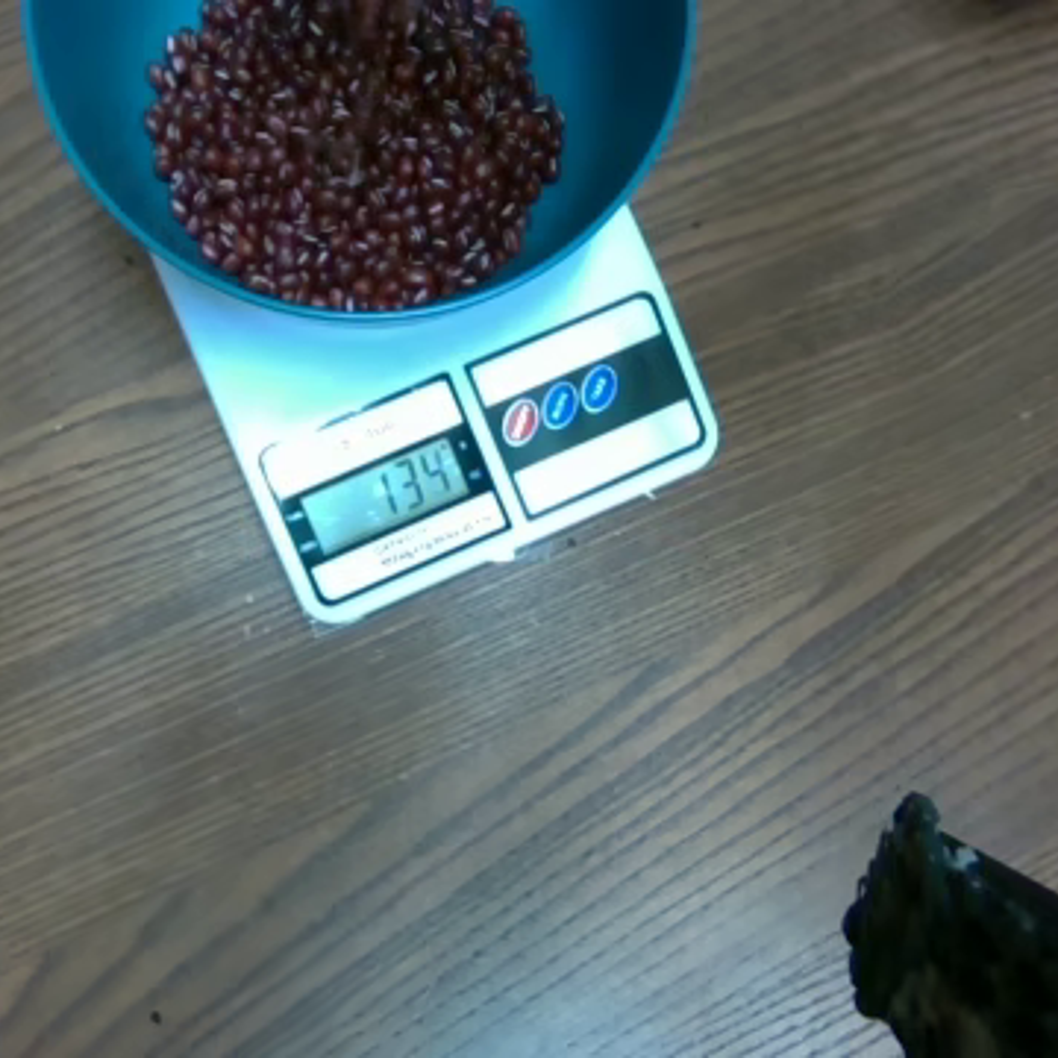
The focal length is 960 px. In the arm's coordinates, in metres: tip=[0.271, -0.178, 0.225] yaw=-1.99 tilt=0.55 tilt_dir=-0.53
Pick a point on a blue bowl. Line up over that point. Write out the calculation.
Blue bowl: pixel (642, 119)
Spot straight below the gripper: (379, 690)
Gap right in the image ~ 0.068 m
Gap up in the image ~ 0.162 m
Image right, in the arm's axes = (cos(yaw), sin(yaw)) = (cos(-1.99), sin(-1.99)) = (-0.407, -0.913)
Image up, in the arm's axes = (-sin(yaw), cos(yaw)) = (0.913, -0.407)
Move = gap right * image right + gap up * image up = 0.068 * (-0.407, -0.913) + 0.162 * (0.913, -0.407) = (0.120, -0.128) m
New position = tip + move = (0.271, -0.178) + (0.120, -0.128) = (0.391, -0.306) m
Distance to move = sqrt(0.120**2 + (-0.128)**2) = 0.175 m
Lined up before moving (within 0.02 m)? 0.175 >= 0.02, so no
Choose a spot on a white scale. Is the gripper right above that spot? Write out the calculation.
White scale: pixel (486, 492)
Spot straight below the gripper: (379, 690)
Gap right in the image ~ 0.034 m
Gap up in the image ~ 0.067 m
Image right, in the arm's axes = (cos(yaw), sin(yaw)) = (cos(-1.99), sin(-1.99)) = (-0.407, -0.913)
Image up, in the arm's axes = (-sin(yaw), cos(yaw)) = (0.913, -0.407)
Move = gap right * image right + gap up * image up = 0.034 * (-0.407, -0.913) + 0.067 * (0.913, -0.407) = (0.047, -0.058) m
New position = tip + move = (0.271, -0.178) + (0.047, -0.058) = (0.318, -0.236) m
Distance to move = sqrt(0.047**2 + (-0.058)**2) = 0.075 m
Lined up (within 0.02 m)? 0.075 >= 0.02, so no
